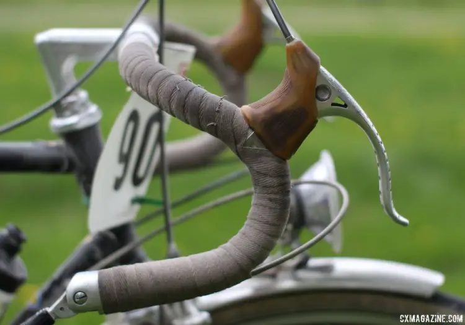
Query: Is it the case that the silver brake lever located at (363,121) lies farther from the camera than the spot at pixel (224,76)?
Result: no
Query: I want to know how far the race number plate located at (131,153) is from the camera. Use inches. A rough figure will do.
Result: roughly 35 in
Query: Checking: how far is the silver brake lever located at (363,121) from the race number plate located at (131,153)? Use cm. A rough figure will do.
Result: roughly 25 cm
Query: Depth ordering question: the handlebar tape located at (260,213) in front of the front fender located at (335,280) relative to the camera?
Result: yes
